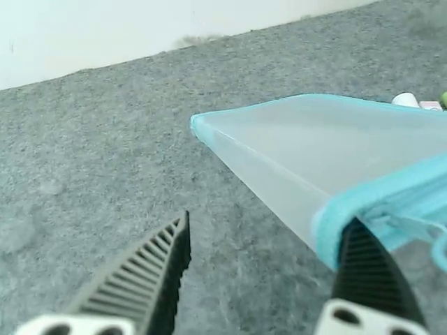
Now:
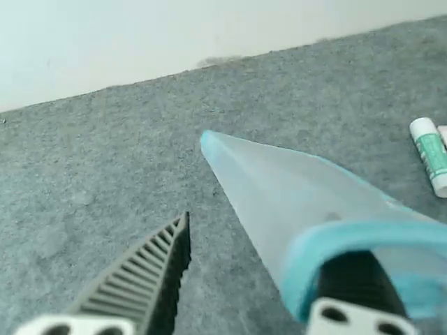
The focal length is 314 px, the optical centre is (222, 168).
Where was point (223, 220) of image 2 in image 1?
[203, 206]
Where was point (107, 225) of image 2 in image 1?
[78, 215]
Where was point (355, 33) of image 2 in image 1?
[339, 10]
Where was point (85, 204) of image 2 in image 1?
[54, 194]
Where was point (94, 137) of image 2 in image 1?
[65, 123]
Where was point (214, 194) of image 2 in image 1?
[192, 179]
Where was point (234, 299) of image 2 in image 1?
[214, 288]
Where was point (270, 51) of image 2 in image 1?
[251, 31]
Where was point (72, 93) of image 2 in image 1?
[42, 78]
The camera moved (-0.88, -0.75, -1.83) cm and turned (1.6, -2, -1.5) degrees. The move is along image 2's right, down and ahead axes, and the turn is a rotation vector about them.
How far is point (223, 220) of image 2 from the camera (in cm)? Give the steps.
Match in image 1: (203, 206)
Lens distortion: small
With the camera's turn undone = (203, 206) rotated by (-1.6, 2, 1.5) degrees = (213, 214)
Disparity in x = 213 - 223 = -10 px
Pixels from centre = 213 - 222 = -9 px
Depth = (focal length * move right - pixels from centre * move ahead) / disparity = (314 * (-0.88) - (-9) * (-1.83)) / (-10) = (-276.32 - 16.47) / (-10) = -292.79 / (-10) = 29.3 cm
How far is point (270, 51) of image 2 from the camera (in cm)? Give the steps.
Match in image 1: (251, 31)
Lens distortion: small
With the camera's turn undone = (251, 31) rotated by (-1.6, 2, 1.5) degrees = (265, 42)
Disparity in y = 42 - 51 = -9 px, too small to triangulate
Estimated depth ≈ 46.6 cm
